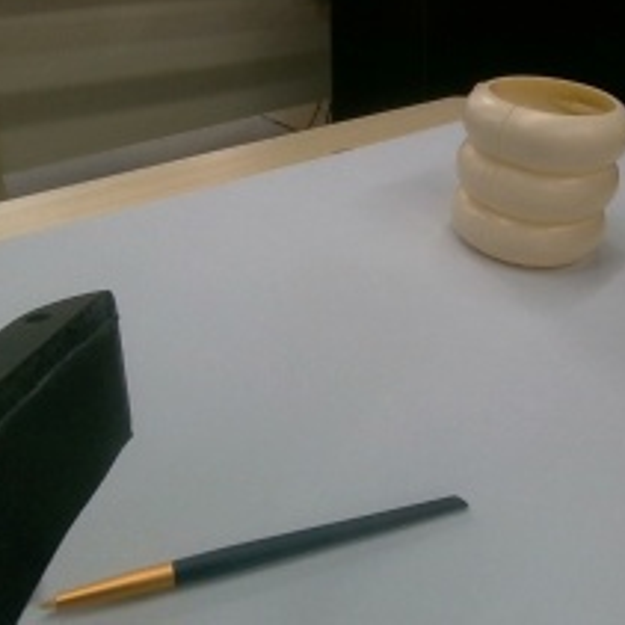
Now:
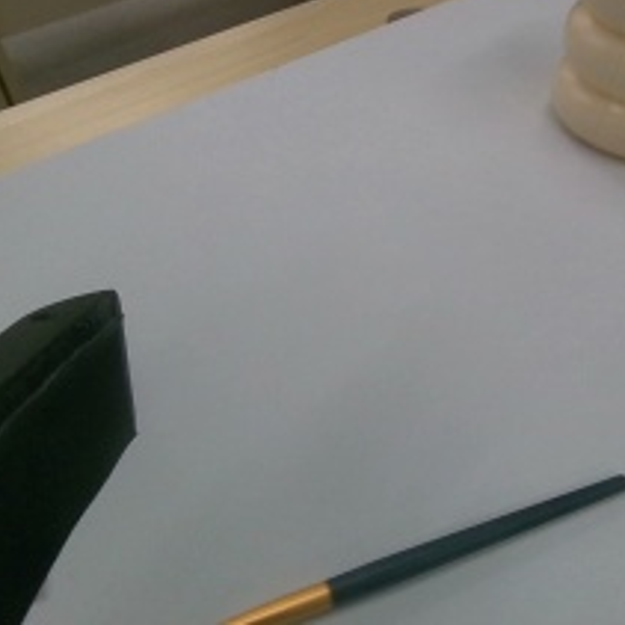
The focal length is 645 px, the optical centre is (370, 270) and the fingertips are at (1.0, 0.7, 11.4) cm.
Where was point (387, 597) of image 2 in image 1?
[227, 580]
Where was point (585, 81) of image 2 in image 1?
[474, 200]
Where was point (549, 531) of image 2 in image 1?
[383, 538]
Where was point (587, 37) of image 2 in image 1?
[473, 164]
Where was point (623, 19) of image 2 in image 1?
[492, 144]
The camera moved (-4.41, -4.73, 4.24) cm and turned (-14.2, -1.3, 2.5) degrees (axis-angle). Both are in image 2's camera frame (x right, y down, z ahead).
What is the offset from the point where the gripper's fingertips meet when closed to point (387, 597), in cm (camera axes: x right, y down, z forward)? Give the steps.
Match in image 1: (227, 580)
Lens distortion: small
Without the rotation = (227, 580) rotated by (14.2, 1.3, -2.5) degrees = (262, 405)
Parallax in y = 405 − 597 = -192 px
Pixels from centre = 405 − 270 = 135 px
Depth = (focal length × move down − pixels from centre × move ahead) ÷ parallax = (645 × (-4.73) − 135 × 4.24) ÷ (-192) = (-3050.85 − 572.4) ÷ (-192) = -3623.25 ÷ (-192) = 18.9 cm
Right of the camera = (x − centre x) × depth ÷ focal length = (387 − 370) × 18.9 ÷ 645 = 0.5 cm
Down from the camera = (y − centre y) × depth ÷ focal length = (597 − 270) × 18.9 ÷ 645 = 9.6 cm
From the fingertips = (right, down, depth) − fingertips = (0.5, 9.6, 18.9) − (1.0, 0.7, 11.4) = (-0.5, 8.9, 7.5) cm
Between the fingers? no
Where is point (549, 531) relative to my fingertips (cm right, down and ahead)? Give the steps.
Match in image 1: (383, 538)
Lens distortion: small
Without the rotation = (383, 538) rotated by (14.2, 1.3, -2.5) degrees = (404, 364)
Parallax in y = 364 − 531 = -167 px
Pixels from centre = 364 − 270 = 94 px
Depth = (focal length × move down − pixels from centre × move ahead) ÷ parallax = (645 × (-4.73) − 94 × 4.24) ÷ (-167) = (-3050.85 − 398.56) ÷ (-167) = -3449.41 ÷ (-167) = 20.7 cm
Right of the camera = (x − centre x) × depth ÷ focal length = (549 − 370) × 20.7 ÷ 645 = 5.7 cm
Down from the camera = (y − centre y) × depth ÷ focal length = (531 − 270) × 20.7 ÷ 645 = 8.4 cm
From the fingertips = (right, down, depth) − fingertips = (5.7, 8.4, 20.7) − (1.0, 0.7, 11.4) = (4.7, 7.7, 9.3) cm
Between the fingers? no
